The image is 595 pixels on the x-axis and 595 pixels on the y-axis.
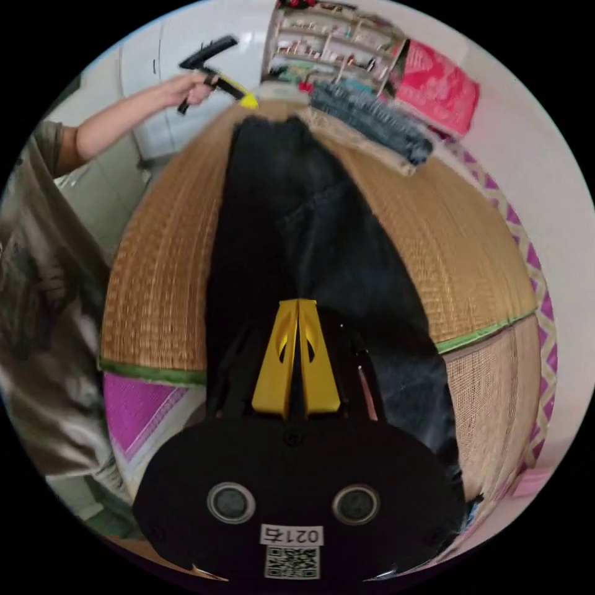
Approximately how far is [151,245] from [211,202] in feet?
0.443

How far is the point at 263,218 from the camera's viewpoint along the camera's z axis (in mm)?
281

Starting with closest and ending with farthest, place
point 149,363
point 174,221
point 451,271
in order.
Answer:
point 149,363 < point 174,221 < point 451,271

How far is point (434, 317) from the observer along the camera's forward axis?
0.306m

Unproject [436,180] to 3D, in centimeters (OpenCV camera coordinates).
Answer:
(67.9, -62.2, 57.6)

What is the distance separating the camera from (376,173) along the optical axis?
0.428 metres

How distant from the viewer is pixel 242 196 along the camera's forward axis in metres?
0.289

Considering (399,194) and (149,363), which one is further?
(399,194)

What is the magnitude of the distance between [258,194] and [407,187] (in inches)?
19.73

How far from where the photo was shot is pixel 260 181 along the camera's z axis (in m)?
0.306

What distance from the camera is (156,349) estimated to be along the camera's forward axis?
0.195 m

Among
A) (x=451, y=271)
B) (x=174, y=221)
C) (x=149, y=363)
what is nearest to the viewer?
(x=149, y=363)

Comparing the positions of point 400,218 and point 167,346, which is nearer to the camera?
point 167,346

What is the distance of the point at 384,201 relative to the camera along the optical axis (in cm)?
38.0

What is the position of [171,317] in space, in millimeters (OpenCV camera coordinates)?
(-179, 15, 212)

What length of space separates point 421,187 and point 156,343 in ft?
2.873

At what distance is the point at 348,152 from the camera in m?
0.440

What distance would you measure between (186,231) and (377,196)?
0.446 m

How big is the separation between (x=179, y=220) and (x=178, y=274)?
0.376 ft

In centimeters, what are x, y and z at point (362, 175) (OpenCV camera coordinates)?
(18.3, -36.9, 40.2)

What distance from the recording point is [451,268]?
36.9 cm

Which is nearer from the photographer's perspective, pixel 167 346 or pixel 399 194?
pixel 167 346

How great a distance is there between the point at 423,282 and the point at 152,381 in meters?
0.515
